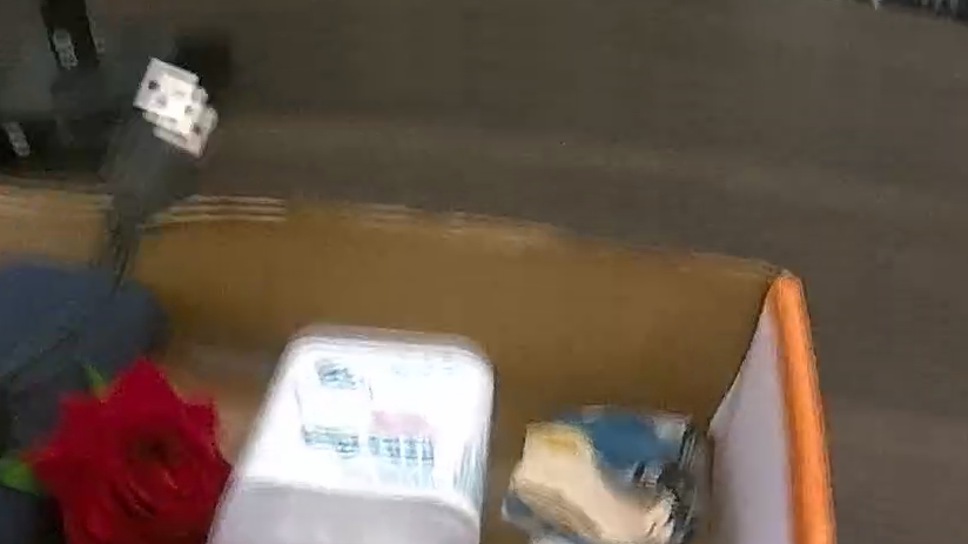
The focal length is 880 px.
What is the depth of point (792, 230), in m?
0.359
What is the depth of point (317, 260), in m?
0.256
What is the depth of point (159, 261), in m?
0.272
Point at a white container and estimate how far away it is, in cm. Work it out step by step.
Location: (363, 458)
Opposite edges: (236, 472), (481, 496)
Apparent span = sqrt((481 - 236)^2 + (496 - 472)^2) = 246 px
Actual span: about 6.2 cm
Depth = focal length * actual span / apparent span = 880 * 6.2 / 246 = 22.2 cm
